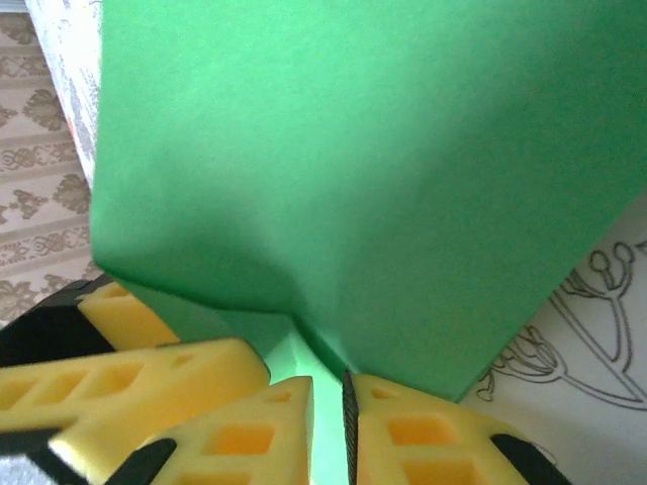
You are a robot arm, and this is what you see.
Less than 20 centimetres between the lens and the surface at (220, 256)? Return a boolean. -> True
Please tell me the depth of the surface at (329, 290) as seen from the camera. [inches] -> Somewhere near 3.5 inches.
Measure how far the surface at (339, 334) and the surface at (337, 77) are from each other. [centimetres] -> My estimate is 5.5 centimetres.
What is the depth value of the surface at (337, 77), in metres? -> Roughly 0.069 metres from the viewpoint.
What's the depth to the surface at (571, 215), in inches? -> About 2.2 inches.
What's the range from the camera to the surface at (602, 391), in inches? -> Around 2.4 inches.
